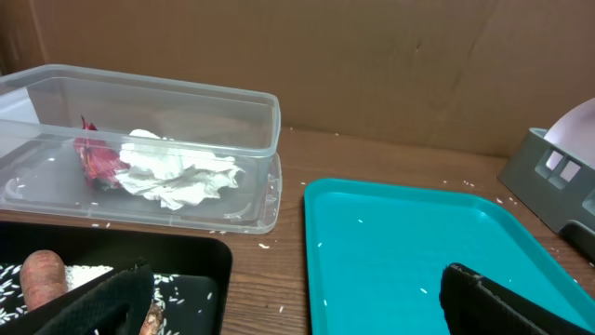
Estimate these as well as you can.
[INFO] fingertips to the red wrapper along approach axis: 21 centimetres
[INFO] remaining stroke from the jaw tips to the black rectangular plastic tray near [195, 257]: 14 centimetres
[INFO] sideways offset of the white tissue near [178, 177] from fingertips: left 13 centimetres
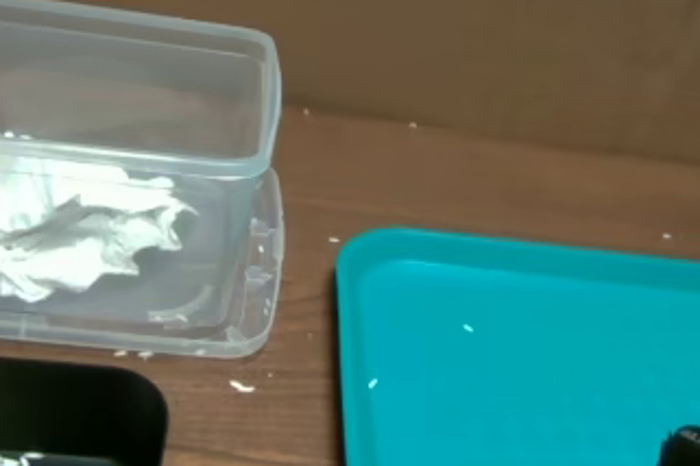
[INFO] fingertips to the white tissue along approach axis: 21 centimetres
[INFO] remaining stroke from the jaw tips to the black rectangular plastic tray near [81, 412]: 14 centimetres
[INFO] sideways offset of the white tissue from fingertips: left 13 centimetres
